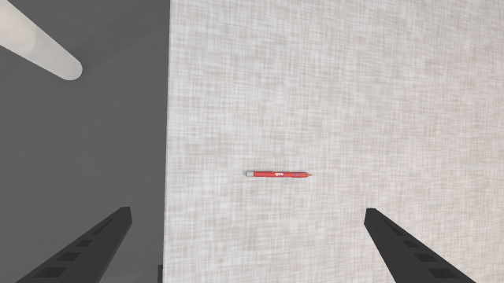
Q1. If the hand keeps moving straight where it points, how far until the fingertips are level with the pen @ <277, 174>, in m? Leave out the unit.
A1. 0.271

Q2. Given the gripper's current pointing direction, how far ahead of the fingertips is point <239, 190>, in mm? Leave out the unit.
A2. 255

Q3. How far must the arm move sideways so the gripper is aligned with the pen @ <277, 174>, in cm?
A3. right 4.1

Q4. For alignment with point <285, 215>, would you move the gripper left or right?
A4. right

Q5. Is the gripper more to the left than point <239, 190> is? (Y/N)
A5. N

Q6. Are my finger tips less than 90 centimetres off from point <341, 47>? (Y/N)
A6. Y

